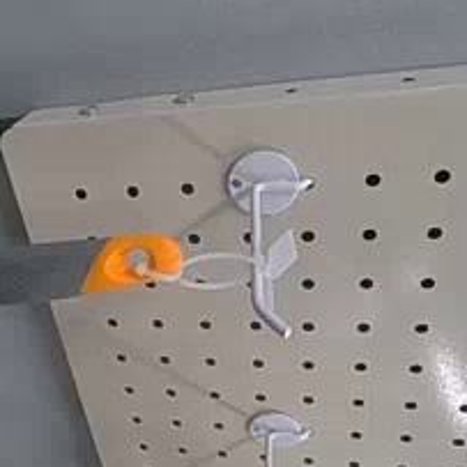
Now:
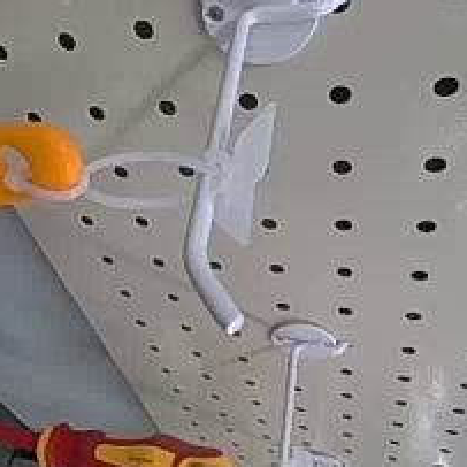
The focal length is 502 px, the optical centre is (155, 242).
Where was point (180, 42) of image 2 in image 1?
[210, 198]
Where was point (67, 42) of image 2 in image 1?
[133, 192]
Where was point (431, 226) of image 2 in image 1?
[366, 327]
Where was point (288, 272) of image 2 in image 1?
[267, 367]
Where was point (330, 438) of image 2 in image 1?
out of view
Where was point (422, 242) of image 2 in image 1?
[361, 340]
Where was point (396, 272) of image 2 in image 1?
[345, 366]
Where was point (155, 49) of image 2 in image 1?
[193, 201]
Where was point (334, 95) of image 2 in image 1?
[304, 236]
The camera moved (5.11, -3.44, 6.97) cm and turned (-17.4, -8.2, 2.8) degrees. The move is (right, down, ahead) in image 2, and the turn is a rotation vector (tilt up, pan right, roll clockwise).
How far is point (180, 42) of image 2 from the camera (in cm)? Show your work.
Same point in image 1: (210, 198)
Lens distortion: small
With the camera's turn undone = (210, 198) rotated by (17.4, 8.2, -2.8) degrees = (286, 26)
Parallax in x = 286 - 180 = 106 px
Pixels from centre = 286 - 155 = 131 px
Depth = (focal length · move right - pixels from centre · move ahead) / parallax = (502 · 5.11 - 131 · 6.97) / 106 = (2565.22 - 913.07) / 106 = 1652.15 / 106 = 15.6 cm
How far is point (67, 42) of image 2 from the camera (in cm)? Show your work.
Same point in image 1: (133, 192)
Lens distortion: small
With the camera's turn undone = (133, 192) rotated by (17.4, 8.2, -2.8) degrees = (200, 27)
Parallax in x = 200 - 67 = 133 px
Pixels from centre = 200 - 155 = 45 px
Depth = (focal length · move right - pixels from centre · move ahead) / parallax = (502 · 5.11 - 45 · 6.97) / 133 = (2565.22 - 313.65) / 133 = 2251.57 / 133 = 16.9 cm
